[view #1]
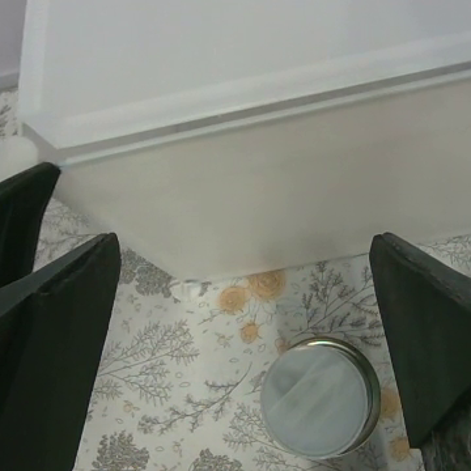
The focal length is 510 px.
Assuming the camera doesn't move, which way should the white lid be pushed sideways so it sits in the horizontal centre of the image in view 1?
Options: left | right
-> left
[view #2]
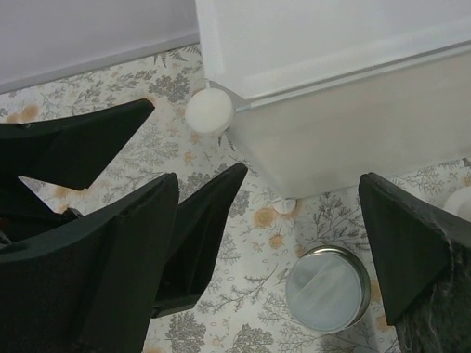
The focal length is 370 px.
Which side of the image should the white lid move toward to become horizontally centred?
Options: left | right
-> left
